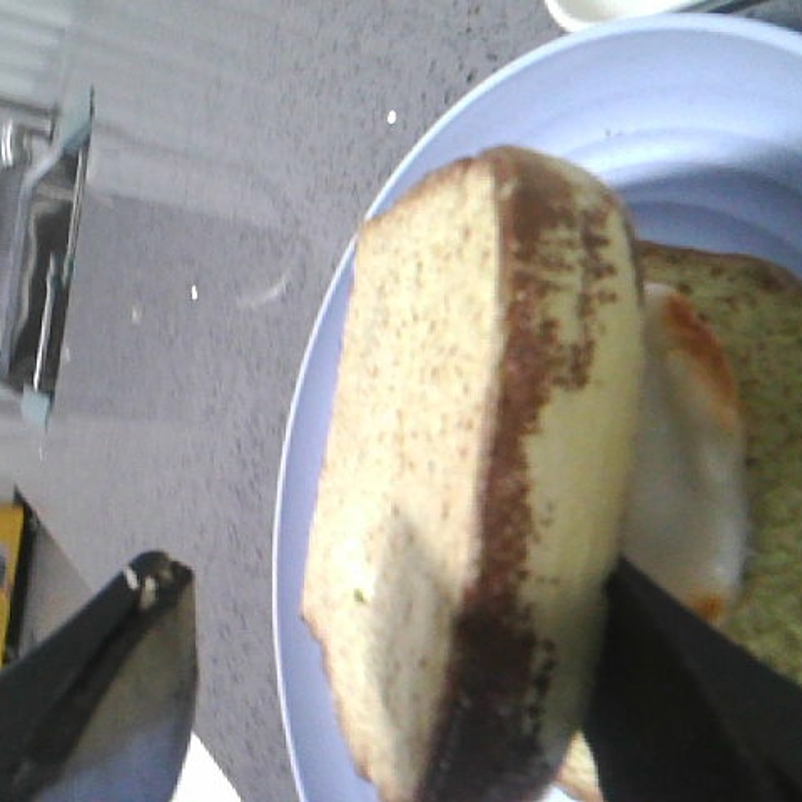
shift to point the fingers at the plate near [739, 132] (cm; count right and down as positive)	7.2, -5.9
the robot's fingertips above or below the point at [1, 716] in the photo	above
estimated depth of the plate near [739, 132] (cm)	16.3
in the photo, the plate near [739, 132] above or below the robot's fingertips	above
